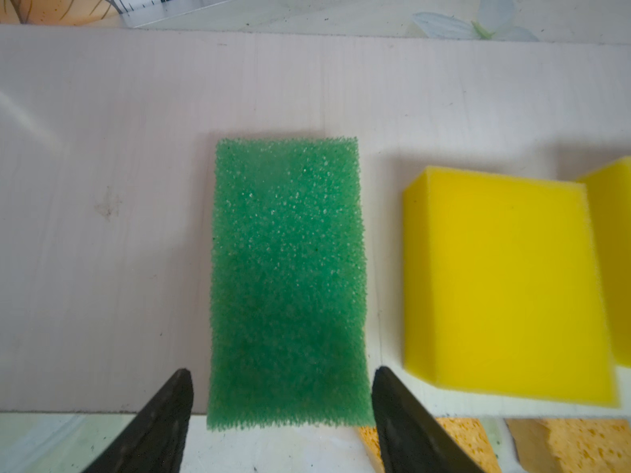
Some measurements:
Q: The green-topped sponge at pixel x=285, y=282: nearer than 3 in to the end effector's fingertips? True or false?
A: true
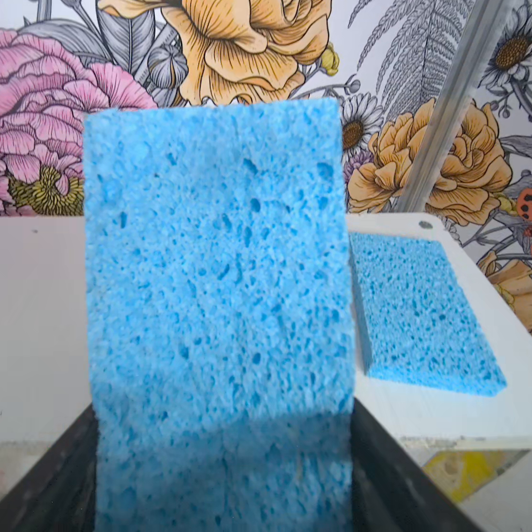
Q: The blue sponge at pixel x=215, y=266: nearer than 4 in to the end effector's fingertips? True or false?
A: true
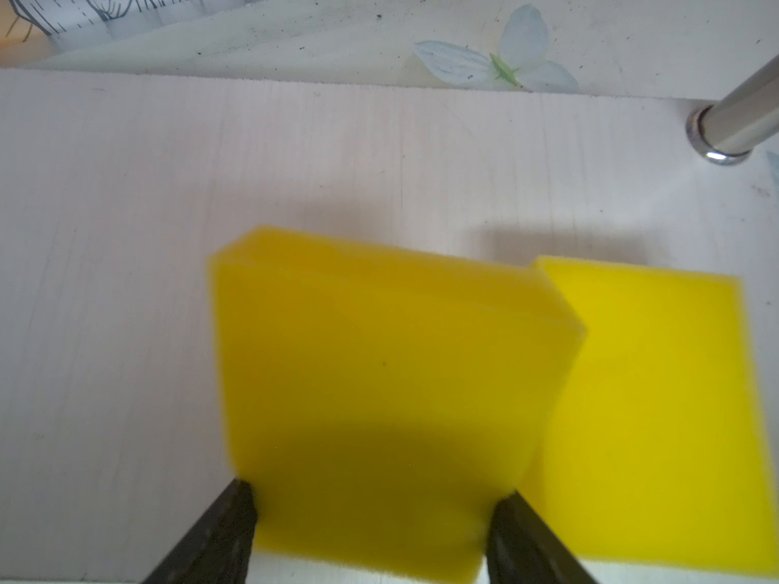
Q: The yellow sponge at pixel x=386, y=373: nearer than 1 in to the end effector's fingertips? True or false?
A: false
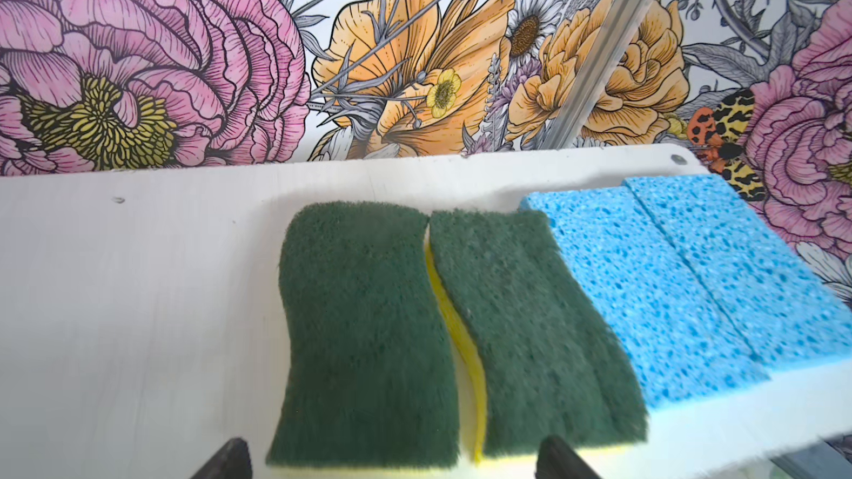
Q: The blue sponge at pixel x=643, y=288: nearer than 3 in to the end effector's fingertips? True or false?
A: false
